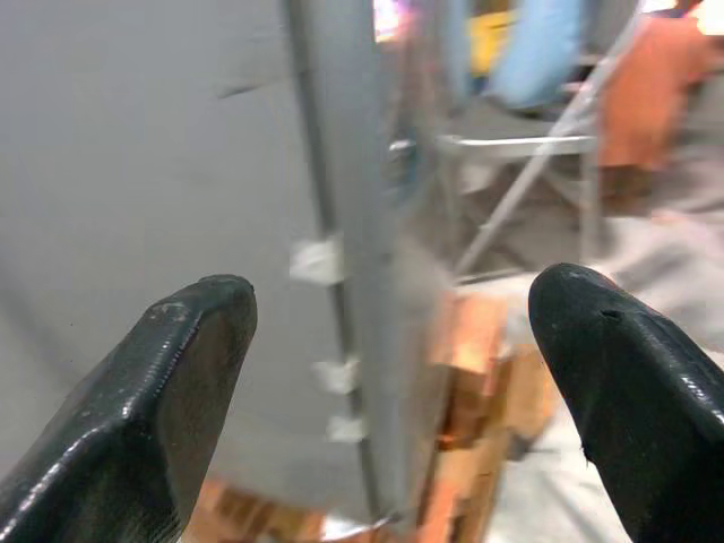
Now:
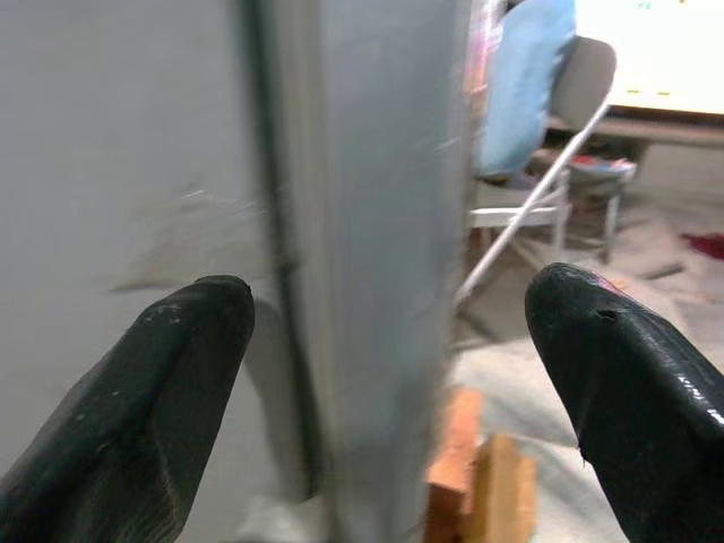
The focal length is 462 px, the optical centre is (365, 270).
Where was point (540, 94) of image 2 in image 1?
[565, 24]
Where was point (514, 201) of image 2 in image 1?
[539, 131]
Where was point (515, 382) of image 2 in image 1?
hidden
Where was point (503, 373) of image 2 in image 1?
hidden
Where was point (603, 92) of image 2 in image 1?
[630, 18]
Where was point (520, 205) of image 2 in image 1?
[546, 135]
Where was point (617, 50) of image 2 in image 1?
out of view
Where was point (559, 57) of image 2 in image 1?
out of view
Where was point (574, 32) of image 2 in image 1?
out of view
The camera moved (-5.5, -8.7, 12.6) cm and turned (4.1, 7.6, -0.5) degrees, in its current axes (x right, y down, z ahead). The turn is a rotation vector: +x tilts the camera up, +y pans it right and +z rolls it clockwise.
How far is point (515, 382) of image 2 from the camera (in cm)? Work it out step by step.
Same point in image 1: hidden, so can't triangulate
Depth by eye ~ 98.7 cm
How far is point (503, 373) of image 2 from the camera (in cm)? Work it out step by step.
Same point in image 1: hidden, so can't triangulate
Depth by eye ~ 99.7 cm
